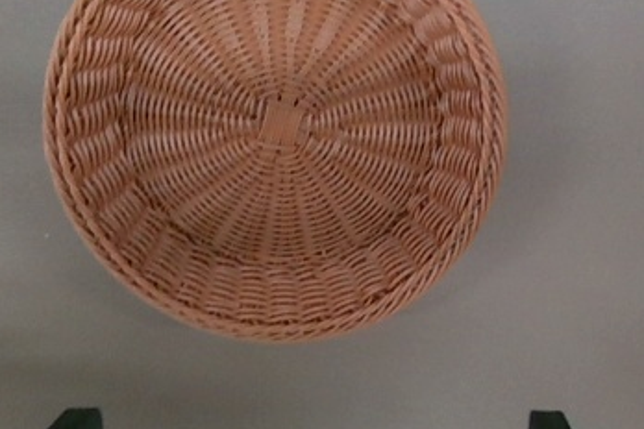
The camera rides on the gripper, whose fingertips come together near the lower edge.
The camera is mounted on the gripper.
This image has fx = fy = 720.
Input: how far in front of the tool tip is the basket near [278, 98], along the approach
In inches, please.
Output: The basket near [278, 98] is 13.3 in ahead.
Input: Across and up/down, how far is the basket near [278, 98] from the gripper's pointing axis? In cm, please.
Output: It's 5.1 cm to the left and 6.0 cm up in the gripper's frame.
